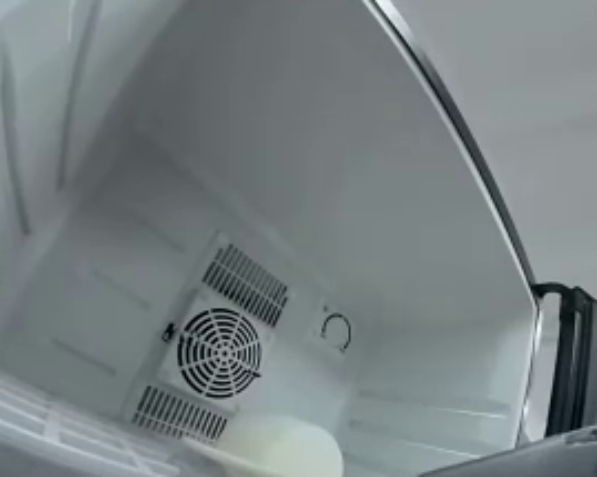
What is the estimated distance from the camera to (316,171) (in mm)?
272

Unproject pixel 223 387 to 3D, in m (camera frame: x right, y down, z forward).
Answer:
(-0.071, 0.128, 0.279)

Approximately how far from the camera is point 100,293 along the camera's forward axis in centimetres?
24.8

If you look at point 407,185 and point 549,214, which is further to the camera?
point 549,214

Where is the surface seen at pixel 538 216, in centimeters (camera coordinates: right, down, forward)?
(214.0, -34.7, 272.7)

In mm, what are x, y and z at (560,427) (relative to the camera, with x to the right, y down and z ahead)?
(212, 137, 189)

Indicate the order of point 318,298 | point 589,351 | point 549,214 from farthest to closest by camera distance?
point 549,214, point 318,298, point 589,351

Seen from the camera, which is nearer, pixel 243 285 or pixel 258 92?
pixel 258 92

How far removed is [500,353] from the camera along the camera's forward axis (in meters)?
0.27

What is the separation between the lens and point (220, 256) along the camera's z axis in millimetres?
320

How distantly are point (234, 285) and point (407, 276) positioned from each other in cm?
16.7

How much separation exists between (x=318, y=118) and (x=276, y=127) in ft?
0.11

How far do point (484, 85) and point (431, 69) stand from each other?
2.70 metres

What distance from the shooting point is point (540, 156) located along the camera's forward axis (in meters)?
2.42

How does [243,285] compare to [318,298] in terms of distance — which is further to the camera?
[318,298]

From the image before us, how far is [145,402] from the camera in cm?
24.1

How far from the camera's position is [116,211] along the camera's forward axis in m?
0.27

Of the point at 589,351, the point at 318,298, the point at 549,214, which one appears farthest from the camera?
the point at 549,214

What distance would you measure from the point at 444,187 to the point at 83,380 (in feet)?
0.98

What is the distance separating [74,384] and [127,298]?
3.04 inches

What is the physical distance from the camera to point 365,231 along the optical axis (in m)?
0.30

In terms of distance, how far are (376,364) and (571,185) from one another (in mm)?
3042

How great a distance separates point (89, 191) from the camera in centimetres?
26.3
